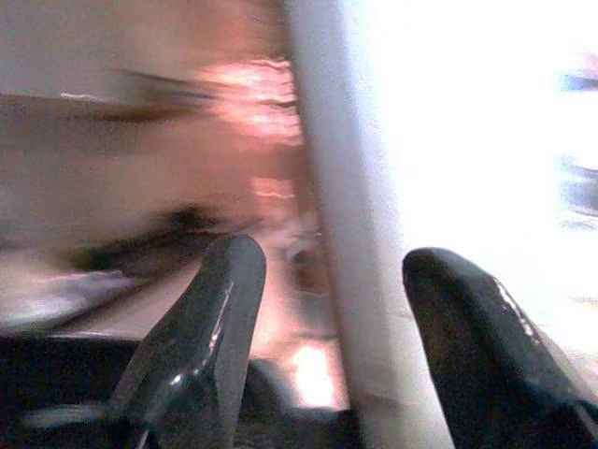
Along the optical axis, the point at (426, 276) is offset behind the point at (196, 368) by 32 millimeters.
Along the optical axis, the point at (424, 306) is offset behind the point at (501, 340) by 28 millimeters.
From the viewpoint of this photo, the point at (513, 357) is 59 millimeters away.
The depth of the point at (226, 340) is 67 millimeters.
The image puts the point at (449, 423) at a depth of 75 millimeters.
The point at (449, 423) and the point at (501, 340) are 25 millimeters apart.
